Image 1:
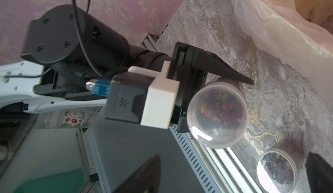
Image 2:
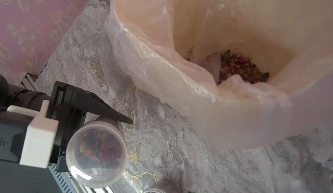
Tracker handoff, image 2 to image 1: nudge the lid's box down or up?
up
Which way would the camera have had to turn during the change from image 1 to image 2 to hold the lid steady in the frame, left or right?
left
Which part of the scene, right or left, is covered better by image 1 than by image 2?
left
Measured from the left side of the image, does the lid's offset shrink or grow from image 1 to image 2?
shrink
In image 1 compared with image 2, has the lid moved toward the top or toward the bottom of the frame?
toward the top
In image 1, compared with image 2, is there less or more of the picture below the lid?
more
